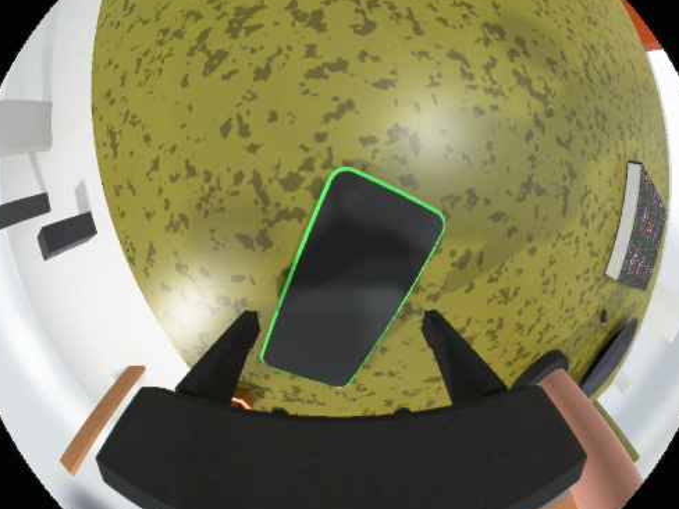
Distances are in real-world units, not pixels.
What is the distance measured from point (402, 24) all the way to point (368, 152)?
0.292 feet

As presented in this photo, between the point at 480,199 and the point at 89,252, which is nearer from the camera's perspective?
the point at 480,199

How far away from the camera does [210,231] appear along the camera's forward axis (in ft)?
0.422

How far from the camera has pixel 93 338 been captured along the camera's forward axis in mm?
1122

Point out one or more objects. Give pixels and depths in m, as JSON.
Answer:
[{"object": "nut", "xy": [244, 398], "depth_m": 0.164}, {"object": "phone", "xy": [349, 277], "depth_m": 0.130}]

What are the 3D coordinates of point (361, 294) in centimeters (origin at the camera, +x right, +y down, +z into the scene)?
(1.2, 2.3, 13.3)

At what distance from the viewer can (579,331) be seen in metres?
0.171

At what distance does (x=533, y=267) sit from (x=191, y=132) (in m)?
0.255

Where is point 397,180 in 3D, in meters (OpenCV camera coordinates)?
(0.031, -0.040, 0.121)

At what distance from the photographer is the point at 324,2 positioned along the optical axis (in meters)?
0.082

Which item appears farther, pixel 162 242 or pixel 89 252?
pixel 89 252

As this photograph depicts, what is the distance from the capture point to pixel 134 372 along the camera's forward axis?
108.9cm

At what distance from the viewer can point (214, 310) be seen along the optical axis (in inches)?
5.78

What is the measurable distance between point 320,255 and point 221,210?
64 mm

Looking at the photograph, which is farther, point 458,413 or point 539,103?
point 539,103

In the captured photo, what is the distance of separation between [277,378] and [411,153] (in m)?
0.186

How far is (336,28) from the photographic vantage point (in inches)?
3.55

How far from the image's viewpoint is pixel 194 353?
162 mm
